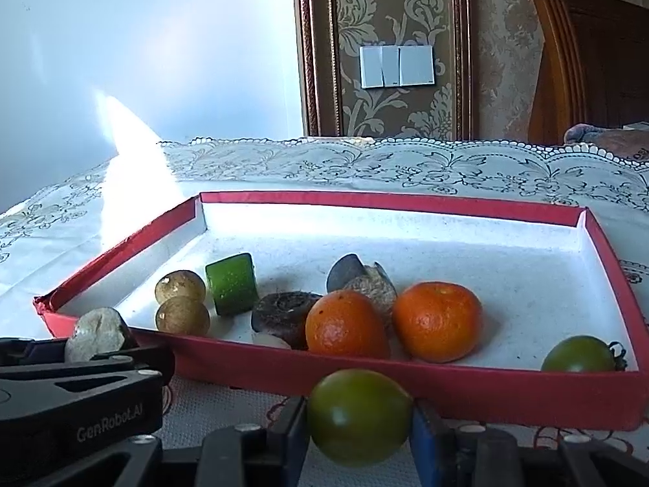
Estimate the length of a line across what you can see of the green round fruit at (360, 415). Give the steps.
Real size ≈ 2.8 cm
Edge pixels: (360, 369), (360, 466)
Size in the image = 466 − 369 = 97 px
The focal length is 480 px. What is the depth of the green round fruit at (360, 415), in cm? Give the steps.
Depth = focal length × real size ÷ size in the image = 480 × 2.8 ÷ 97 = 13.9 cm
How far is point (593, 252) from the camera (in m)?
0.292
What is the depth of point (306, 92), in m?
0.876
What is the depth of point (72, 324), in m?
0.227
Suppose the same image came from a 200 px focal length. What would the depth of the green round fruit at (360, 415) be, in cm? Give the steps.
Depth = focal length × real size ÷ size in the image = 200 × 2.8 ÷ 97 = 5.8 cm
